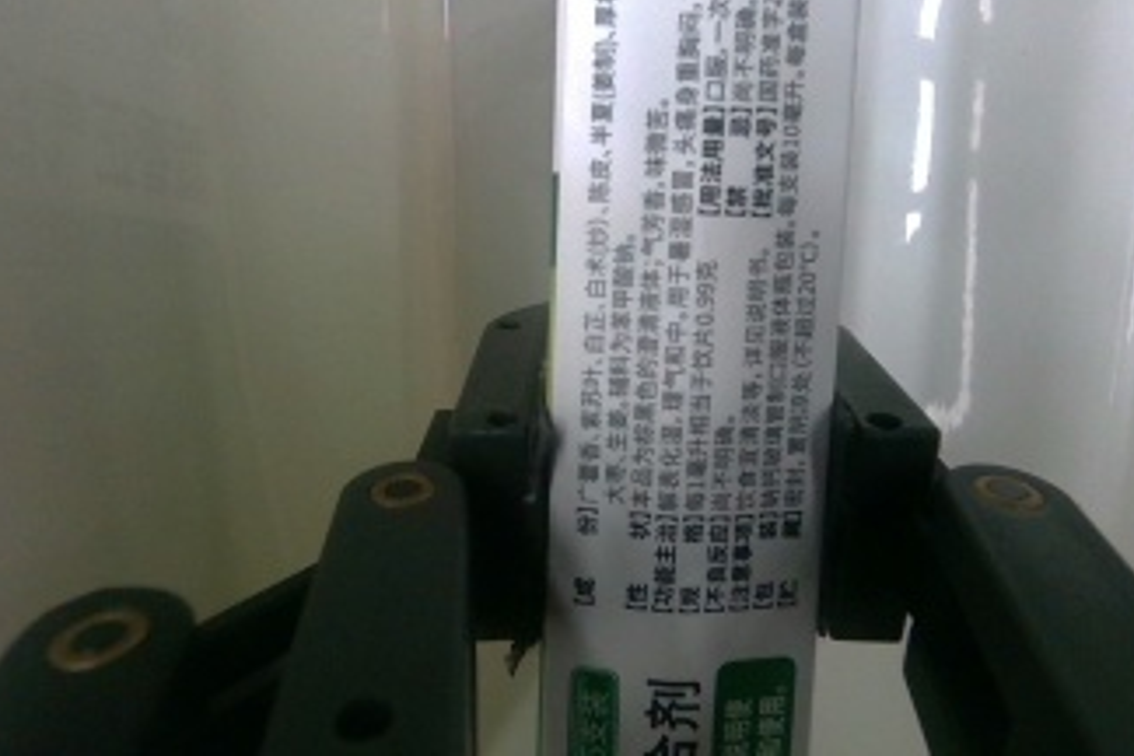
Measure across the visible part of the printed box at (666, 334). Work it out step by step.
Real size ~ 2.9 cm
Opposite edges: (551, 331), (834, 340)
Apparent size = sqrt((834 - 551)**2 + (340 - 331)**2) = 283 px
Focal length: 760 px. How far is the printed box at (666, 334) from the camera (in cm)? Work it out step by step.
Depth = focal length * real size / apparent size = 760 * 2.9 / 283 = 7.8 cm
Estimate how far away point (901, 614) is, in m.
0.080
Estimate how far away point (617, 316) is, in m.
0.075
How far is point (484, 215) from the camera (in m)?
0.170
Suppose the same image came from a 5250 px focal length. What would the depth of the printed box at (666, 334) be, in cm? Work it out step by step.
Depth = focal length * real size / apparent size = 5250 * 2.9 / 283 = 53.8 cm
